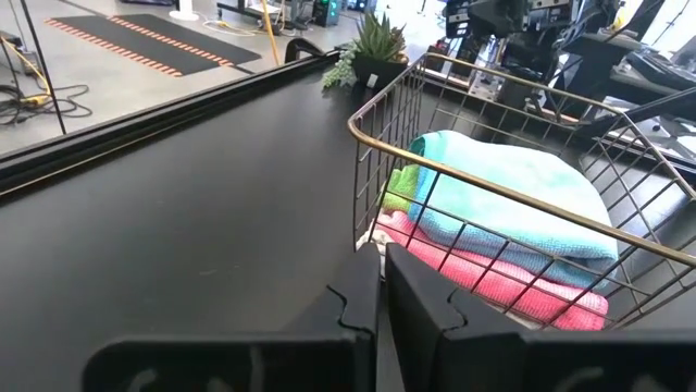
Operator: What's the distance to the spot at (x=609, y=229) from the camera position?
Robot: 0.165 m
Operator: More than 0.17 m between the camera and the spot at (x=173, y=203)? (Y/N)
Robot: Y
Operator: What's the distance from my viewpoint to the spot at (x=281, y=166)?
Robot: 0.380 m
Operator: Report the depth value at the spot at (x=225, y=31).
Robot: 3.991 m
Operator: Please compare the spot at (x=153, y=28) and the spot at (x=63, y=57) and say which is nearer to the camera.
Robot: The spot at (x=63, y=57)
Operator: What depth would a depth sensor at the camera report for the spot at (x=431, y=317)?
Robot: 0.064 m
